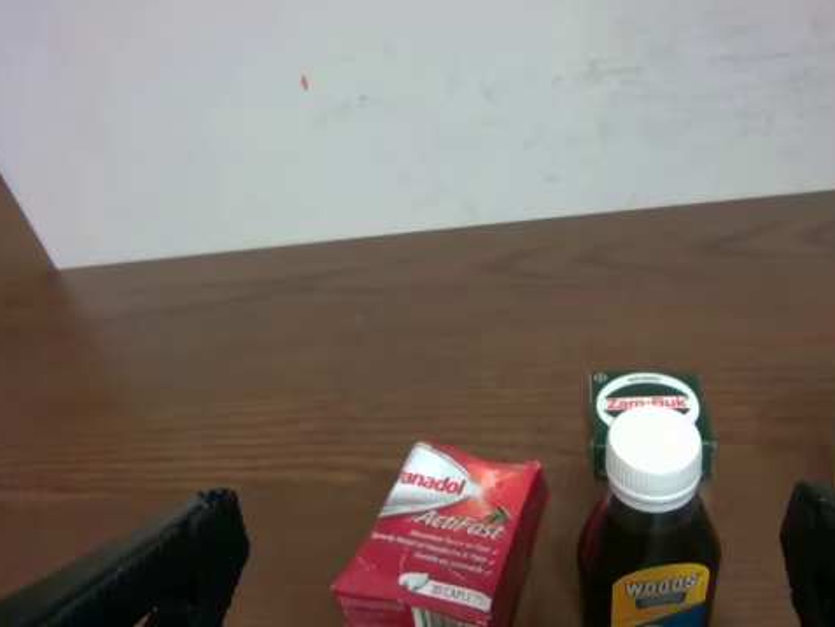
The way the red Panadol box at pixel <435, 573> must go, vertically in the frame, to land at the green Zam-Buk box at pixel <622, 391> is up.
Toward the white cap at pixel <653, 452>, the red Panadol box at pixel <435, 573> must move in the image in this vertical direction: up.
Which way the red Panadol box at pixel <435, 573> moves to reach the green Zam-Buk box at pixel <622, 391>, left or right in the image: right.
With the camera unmoved, the horizontal direction the white cap at pixel <653, 452> must move in to be centred is left.
Judged by distance to the camera, the green Zam-Buk box at pixel <622, 391> versus the white cap at pixel <653, 452> is farther.
